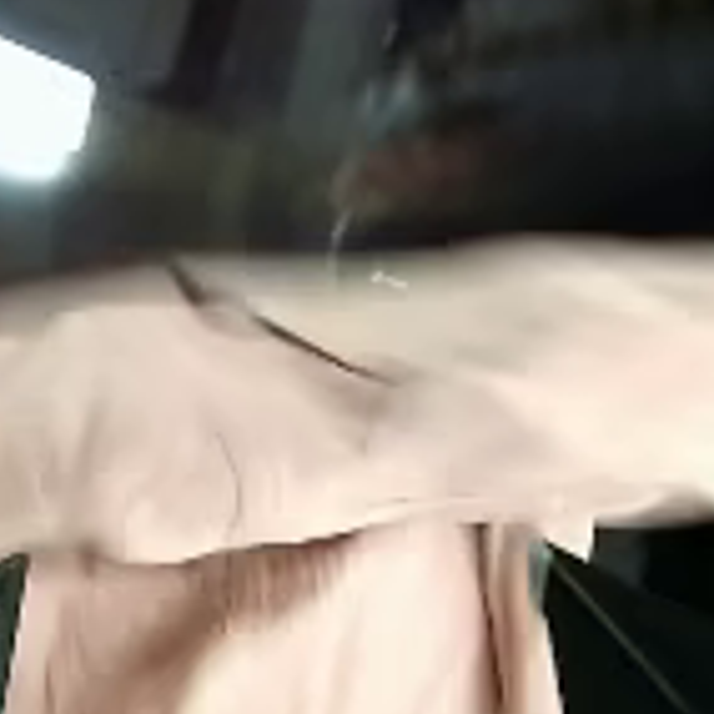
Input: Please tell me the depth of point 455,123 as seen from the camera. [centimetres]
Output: about 46.7 cm
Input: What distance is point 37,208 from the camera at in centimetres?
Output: about 33.8 cm
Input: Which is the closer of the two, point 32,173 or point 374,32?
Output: point 32,173
